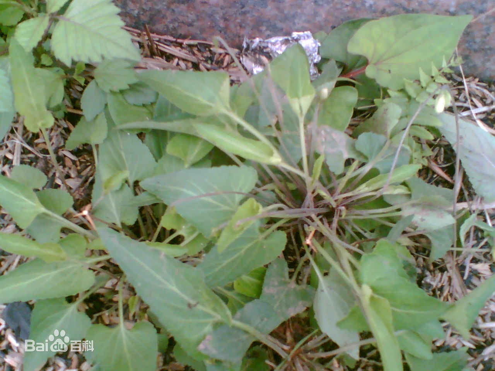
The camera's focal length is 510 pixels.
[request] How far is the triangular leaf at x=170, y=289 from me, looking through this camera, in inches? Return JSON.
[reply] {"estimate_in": 9.4}
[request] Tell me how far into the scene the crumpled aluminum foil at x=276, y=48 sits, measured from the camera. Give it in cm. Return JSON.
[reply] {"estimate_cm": 32.9}
